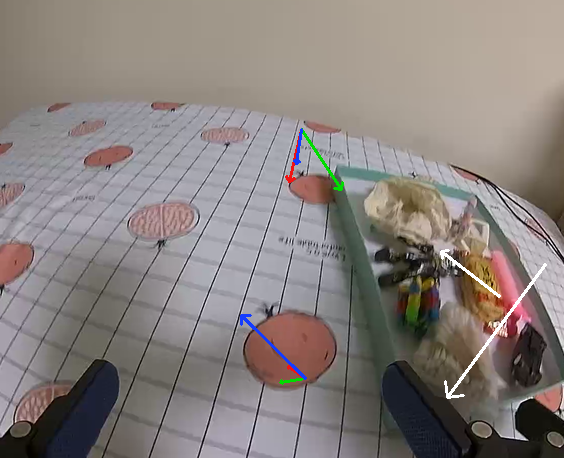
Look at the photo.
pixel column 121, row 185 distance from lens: 0.34 m
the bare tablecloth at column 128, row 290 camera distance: 0.23 m
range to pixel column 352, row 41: 0.51 m
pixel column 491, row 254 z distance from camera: 0.32 m
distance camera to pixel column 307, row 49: 0.53 m
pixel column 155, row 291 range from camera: 0.24 m
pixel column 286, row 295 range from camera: 0.26 m
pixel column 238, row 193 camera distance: 0.35 m
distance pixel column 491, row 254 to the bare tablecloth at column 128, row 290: 0.39 m
